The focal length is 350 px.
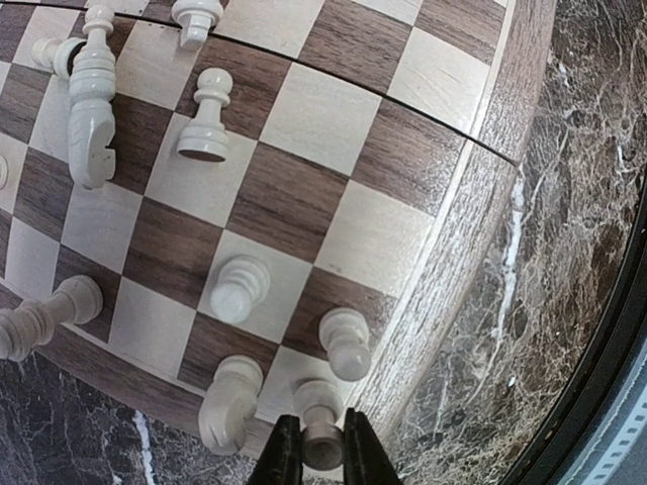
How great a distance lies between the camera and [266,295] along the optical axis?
4.35 inches

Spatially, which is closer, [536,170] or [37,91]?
[37,91]

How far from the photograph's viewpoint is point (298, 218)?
10.7 cm

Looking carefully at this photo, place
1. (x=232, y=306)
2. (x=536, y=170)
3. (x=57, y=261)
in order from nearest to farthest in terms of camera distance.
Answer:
(x=232, y=306), (x=57, y=261), (x=536, y=170)

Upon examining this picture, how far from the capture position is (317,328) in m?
0.113

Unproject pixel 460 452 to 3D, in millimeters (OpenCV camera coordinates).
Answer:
(77, 111, 151)

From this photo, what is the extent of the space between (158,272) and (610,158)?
0.698ft

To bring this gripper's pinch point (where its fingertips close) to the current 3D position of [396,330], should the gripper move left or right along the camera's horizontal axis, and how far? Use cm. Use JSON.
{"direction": "right", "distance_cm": 2.5}

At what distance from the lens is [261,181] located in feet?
0.345

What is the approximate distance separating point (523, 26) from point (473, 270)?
9.6 centimetres

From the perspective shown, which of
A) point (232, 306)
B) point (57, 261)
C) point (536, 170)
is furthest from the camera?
point (536, 170)

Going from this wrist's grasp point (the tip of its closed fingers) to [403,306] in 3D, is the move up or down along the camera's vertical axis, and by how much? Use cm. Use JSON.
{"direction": "up", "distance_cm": 3.3}

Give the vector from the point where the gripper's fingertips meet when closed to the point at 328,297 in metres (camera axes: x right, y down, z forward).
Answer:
(0.002, -0.037, 0.019)

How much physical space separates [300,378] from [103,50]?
0.428 feet

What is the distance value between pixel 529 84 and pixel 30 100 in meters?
0.192

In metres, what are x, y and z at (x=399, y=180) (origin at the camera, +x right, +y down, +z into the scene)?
(0.027, -0.020, 0.105)

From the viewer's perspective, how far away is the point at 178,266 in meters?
0.109

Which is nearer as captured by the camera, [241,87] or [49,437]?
[241,87]

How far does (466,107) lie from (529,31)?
4.8cm

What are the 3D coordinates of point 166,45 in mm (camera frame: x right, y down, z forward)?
(-51, -67, 97)

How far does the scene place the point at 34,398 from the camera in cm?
14.5

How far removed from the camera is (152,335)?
0.113 m

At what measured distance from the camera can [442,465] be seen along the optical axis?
0.152 metres

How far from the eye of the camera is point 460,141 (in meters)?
0.104

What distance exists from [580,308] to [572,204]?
5.5 centimetres

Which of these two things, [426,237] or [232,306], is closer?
[232,306]

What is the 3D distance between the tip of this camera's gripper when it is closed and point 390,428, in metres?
0.042
